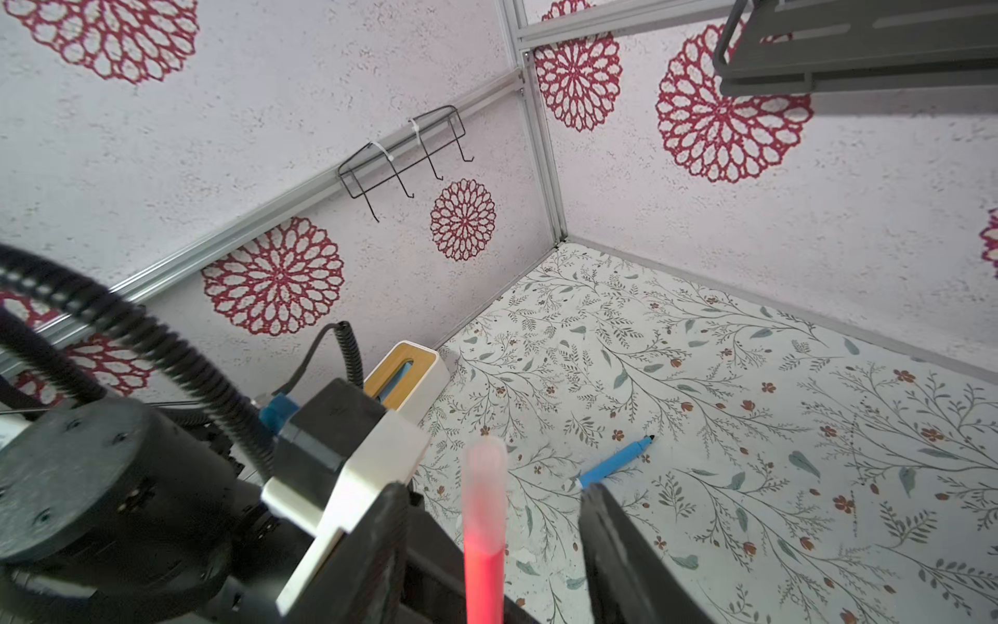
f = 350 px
Suppose someone insists the blue pen @ [629, 453] is not farther from the camera than the pink pen @ [490, 488]. Are they wrong or right?
Wrong
On which side of the blue pen @ [629, 453], left or right as the camera sees it, should a brace go so it doesn't tip when the gripper pulls it sideways?
Left
